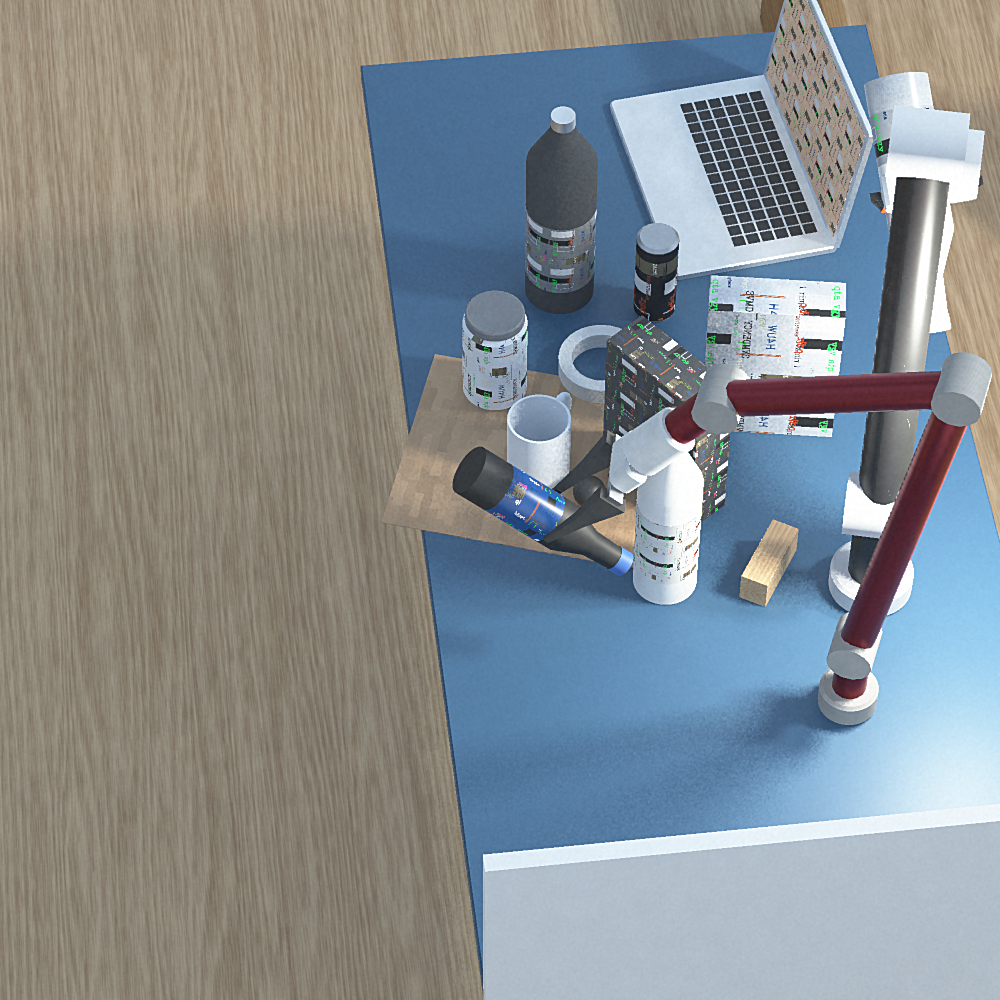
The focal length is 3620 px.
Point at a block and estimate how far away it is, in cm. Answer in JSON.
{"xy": [768, 563], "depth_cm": 428.7}
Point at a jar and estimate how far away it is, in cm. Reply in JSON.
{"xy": [494, 350], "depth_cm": 439.3}
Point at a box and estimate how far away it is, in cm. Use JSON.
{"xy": [777, 338], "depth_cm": 432.8}
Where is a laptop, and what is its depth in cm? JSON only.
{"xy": [754, 154], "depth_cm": 474.9}
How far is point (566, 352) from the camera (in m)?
4.51
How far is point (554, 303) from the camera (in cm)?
457.4
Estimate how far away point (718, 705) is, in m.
4.21
